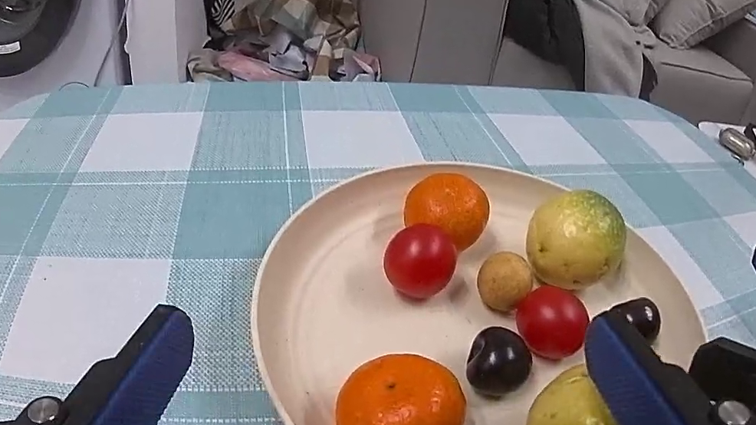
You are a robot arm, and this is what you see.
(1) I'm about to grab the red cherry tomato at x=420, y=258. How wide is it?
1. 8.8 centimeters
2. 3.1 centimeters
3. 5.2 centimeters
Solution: 2
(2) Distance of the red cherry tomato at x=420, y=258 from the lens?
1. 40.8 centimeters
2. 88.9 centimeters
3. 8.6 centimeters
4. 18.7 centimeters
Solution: 4
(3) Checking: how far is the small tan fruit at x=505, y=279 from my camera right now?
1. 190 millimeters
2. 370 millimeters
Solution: 1
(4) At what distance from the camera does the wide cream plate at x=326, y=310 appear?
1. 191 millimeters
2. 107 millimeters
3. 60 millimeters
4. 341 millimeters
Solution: 1
